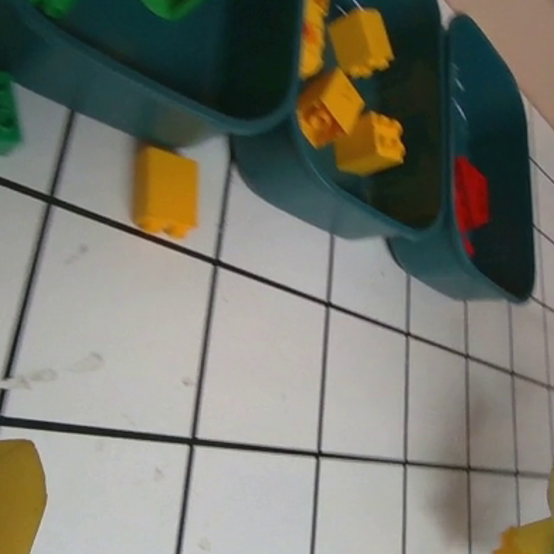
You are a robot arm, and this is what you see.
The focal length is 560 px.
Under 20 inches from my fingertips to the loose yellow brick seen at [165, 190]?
yes
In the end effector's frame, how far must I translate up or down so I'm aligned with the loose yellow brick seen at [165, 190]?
down by 0.8 inches
